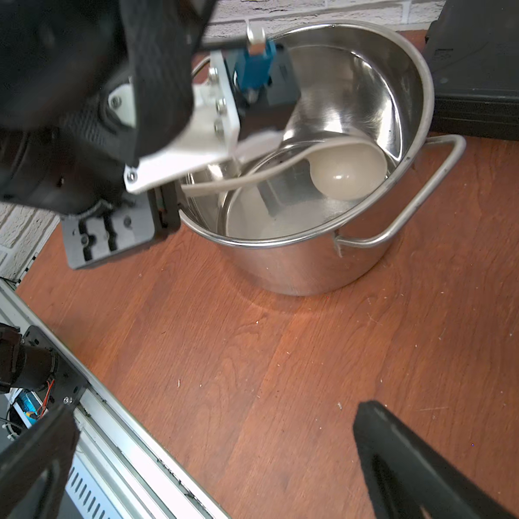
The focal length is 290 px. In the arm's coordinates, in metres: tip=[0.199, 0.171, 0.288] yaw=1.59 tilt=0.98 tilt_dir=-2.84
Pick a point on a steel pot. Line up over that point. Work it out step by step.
Steel pot: at (293, 238)
Where the gripper would land: (316, 414)
Offset right in the image ≈ 0.016 m, after correcting for the viewing angle (in raw pixels, the point is left of the landing spot)
Offset up in the image ≈ 0.120 m
Image right, in the arm's axes = (cos(yaw), sin(yaw)) = (cos(1.59), sin(1.59)) = (-0.019, 1.000)
Image up, in the arm's axes = (-sin(yaw), cos(yaw)) = (-1.000, -0.019)
Move = offset right × image right + offset up × image up = 0.016 × (-0.019, 1.000) + 0.120 × (-1.000, -0.019) = (-0.120, 0.014) m
Target = tip + move = (0.199, 0.171) + (-0.120, 0.014) = (0.079, 0.185) m
Distance to move = √((-0.120)² + 0.014²) = 0.121 m
Lined up to begin with (within 0.02 m)? 0.121 ≥ 0.02, so no
